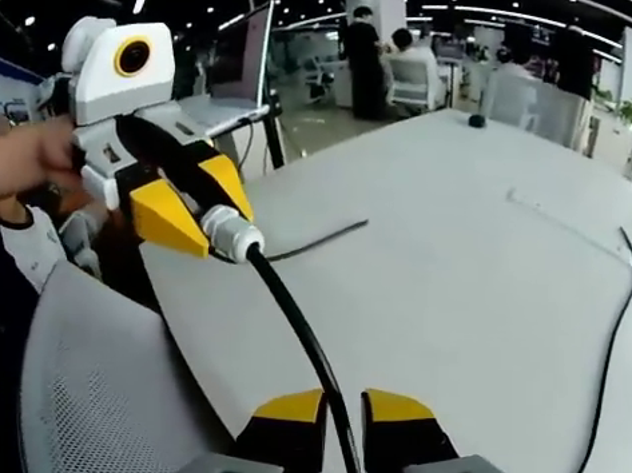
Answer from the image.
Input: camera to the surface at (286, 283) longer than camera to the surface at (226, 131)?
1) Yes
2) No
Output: 2) No
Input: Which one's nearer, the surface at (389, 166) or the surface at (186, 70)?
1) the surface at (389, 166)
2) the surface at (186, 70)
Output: 1) the surface at (389, 166)
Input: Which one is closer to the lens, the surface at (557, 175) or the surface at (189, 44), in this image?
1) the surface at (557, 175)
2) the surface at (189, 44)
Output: 1) the surface at (557, 175)
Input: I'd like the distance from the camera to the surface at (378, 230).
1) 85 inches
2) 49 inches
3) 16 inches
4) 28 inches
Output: 3) 16 inches
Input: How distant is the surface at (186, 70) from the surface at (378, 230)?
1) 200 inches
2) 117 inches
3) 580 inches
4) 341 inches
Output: 1) 200 inches
